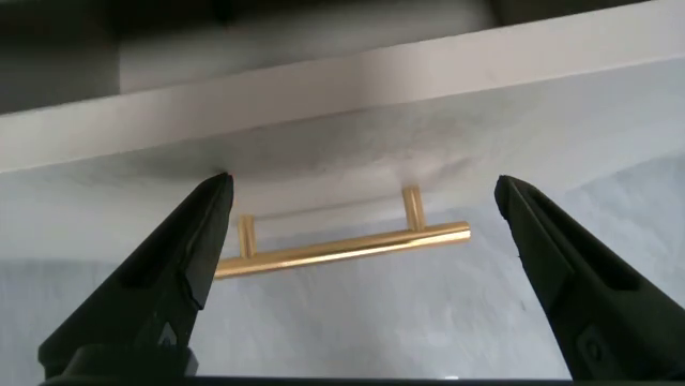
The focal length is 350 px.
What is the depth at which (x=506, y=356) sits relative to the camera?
605mm

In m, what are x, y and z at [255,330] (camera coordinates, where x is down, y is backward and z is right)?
(0.251, -0.639, -0.158)

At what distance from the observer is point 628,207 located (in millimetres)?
661

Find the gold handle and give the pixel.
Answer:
[343,247]

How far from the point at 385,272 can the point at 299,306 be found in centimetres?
17.2

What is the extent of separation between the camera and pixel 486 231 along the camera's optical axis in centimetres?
65.9

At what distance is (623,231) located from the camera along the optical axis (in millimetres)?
650

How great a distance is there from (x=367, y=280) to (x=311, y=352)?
0.528 ft

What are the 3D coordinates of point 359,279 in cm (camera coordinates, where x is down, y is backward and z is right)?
(16.0, -65.2, 3.3)

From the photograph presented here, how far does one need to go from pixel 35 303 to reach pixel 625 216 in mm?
1170

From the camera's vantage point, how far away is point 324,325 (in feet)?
2.084

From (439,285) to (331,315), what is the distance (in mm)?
205

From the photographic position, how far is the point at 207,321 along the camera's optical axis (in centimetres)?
64.4

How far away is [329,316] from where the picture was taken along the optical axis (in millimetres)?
639

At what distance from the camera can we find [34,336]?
2.241 ft
